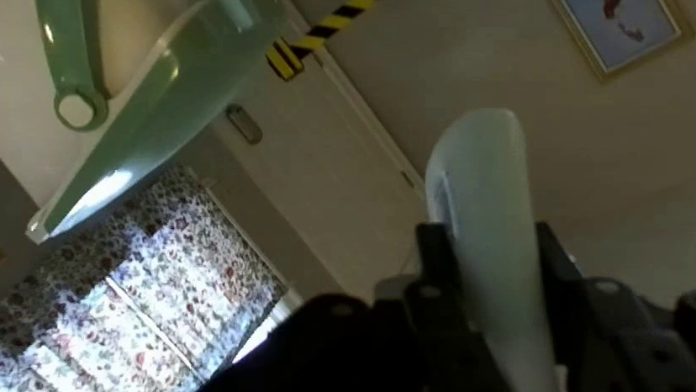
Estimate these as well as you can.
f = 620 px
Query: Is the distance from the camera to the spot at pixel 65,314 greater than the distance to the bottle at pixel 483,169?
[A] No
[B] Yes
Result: [B] Yes
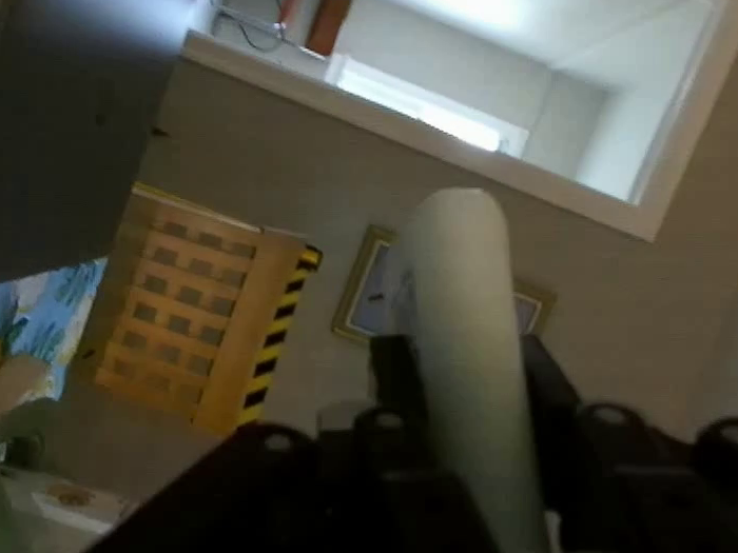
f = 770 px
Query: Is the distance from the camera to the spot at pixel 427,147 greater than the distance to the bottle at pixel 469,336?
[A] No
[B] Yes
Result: [B] Yes
